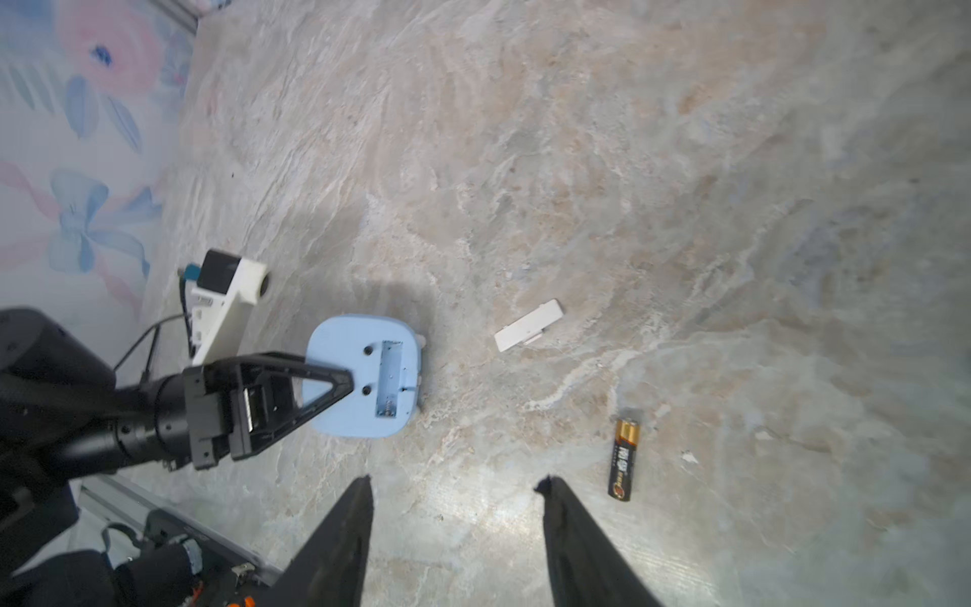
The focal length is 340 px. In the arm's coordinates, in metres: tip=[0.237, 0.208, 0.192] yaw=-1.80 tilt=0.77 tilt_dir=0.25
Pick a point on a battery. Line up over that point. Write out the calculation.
Battery: at (628, 428)
Spot straight below the gripper: (564, 425)
Error right in the picture ~ 0.044 m
Error up in the picture ~ 0.001 m
Picture right, in the arm's axes = (cos(yaw), sin(yaw)) = (cos(-1.80), sin(-1.80)) = (-0.227, -0.974)
Picture up, in the arm's axes = (-sin(yaw), cos(yaw)) = (0.974, -0.227)
Move = error right * picture right + error up * picture up = 0.044 * (-0.227, -0.974) + 0.001 * (0.974, -0.227) = (-0.009, -0.043) m
New position = tip + move = (0.237, 0.208) + (-0.009, -0.043) = (0.228, 0.165) m
Length of the move = sqrt((-0.009)**2 + (-0.043)**2) = 0.044 m
Lined up to begin with (within 0.02 m)? 0.044 >= 0.02, so no
